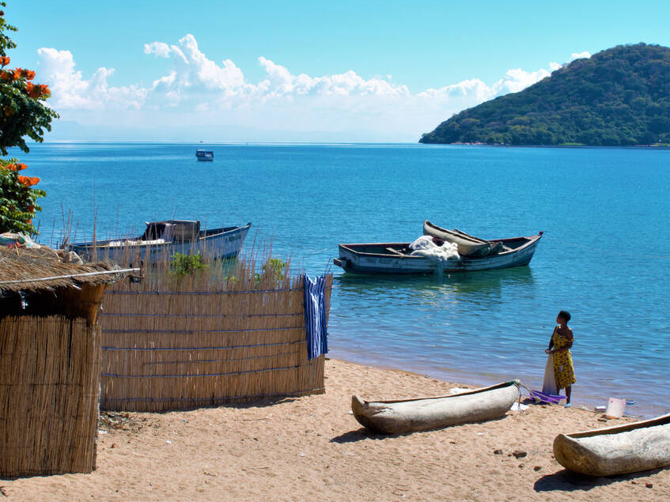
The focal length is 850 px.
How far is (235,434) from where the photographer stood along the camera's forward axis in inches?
413

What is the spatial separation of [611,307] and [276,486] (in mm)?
18597

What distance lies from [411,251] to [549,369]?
1650 centimetres

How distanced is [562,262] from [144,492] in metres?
30.1

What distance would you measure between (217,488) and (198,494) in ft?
0.92

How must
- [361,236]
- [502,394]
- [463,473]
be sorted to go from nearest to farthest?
[463,473] < [502,394] < [361,236]

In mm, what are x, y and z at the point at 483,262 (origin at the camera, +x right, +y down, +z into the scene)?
(5250, 389, 30177)

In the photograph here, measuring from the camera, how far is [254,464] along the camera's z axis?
950 cm

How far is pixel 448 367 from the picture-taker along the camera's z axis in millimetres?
17240

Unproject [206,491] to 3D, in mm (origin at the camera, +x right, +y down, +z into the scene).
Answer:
(-1292, 2419, 8507)

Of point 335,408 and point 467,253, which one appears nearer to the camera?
point 335,408

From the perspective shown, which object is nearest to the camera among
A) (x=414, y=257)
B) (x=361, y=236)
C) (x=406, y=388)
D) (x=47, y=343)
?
(x=47, y=343)

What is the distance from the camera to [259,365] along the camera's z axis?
38.4 feet

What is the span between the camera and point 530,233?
48688 millimetres

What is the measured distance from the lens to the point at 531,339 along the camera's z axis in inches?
802

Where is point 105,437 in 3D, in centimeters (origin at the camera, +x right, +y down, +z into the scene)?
(-267, 217, 977)

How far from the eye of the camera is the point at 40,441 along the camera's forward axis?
8129mm

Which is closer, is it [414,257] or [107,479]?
[107,479]

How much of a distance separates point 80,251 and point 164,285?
2418mm

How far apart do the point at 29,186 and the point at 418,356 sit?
28.5 feet

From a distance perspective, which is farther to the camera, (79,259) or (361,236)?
(361,236)

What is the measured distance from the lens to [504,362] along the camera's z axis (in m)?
17.8

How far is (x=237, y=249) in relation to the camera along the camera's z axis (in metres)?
29.2
